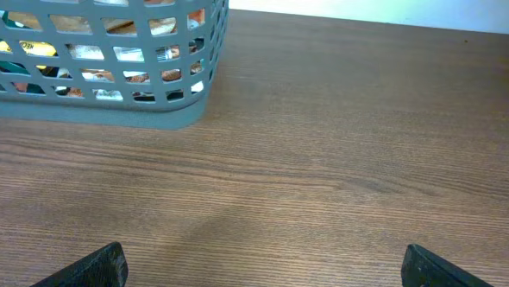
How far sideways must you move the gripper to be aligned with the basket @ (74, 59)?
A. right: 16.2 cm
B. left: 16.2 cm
B
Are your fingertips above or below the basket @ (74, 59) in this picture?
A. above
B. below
B
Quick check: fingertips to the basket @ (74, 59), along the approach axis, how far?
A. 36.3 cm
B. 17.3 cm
B
